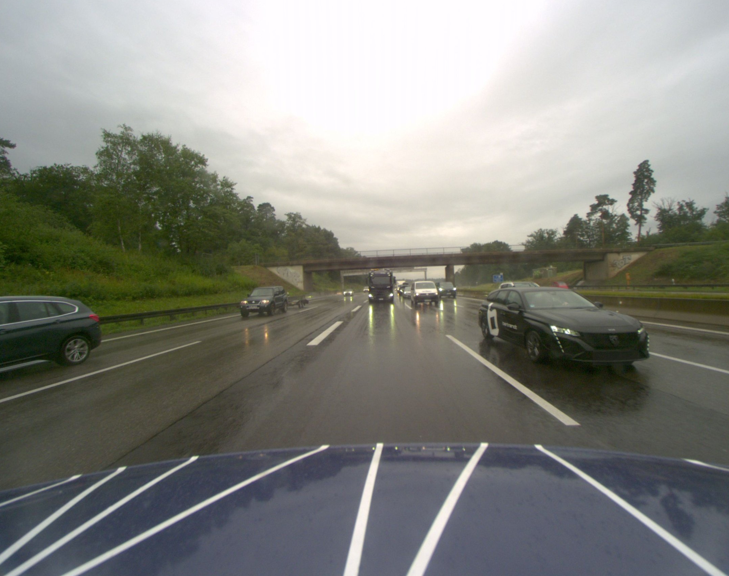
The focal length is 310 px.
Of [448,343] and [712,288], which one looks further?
[712,288]

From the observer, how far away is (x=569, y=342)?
5340mm

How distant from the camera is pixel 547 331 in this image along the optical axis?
5786 millimetres

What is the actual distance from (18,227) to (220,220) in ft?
60.4

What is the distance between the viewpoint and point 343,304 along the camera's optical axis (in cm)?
2966

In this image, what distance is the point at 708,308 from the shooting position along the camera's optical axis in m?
9.16

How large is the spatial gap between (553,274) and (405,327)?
250 feet

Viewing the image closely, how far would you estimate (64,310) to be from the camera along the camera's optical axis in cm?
745

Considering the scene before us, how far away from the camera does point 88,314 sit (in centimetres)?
788

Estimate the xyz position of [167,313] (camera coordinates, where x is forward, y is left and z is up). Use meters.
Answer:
(16.68, 10.18, -1.34)

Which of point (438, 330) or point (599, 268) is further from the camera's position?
point (599, 268)

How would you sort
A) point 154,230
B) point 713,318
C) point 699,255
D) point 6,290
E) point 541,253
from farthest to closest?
point 541,253 > point 699,255 > point 154,230 > point 6,290 > point 713,318

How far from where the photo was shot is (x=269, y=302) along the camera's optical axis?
1894 cm

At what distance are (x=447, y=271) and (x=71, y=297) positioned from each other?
4650 centimetres

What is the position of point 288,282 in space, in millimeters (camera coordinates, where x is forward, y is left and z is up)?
(48192, 11446, 863)

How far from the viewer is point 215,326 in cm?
1554

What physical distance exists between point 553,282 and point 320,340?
69.7 meters

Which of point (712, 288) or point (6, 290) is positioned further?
point (712, 288)

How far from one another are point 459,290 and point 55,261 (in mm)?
38744

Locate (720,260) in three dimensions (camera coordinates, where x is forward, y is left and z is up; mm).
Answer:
(32463, -40046, 3110)

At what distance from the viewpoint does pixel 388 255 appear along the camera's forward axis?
161ft

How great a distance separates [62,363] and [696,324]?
1740 centimetres

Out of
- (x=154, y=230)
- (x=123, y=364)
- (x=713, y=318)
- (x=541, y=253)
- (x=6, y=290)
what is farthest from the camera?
(x=541, y=253)
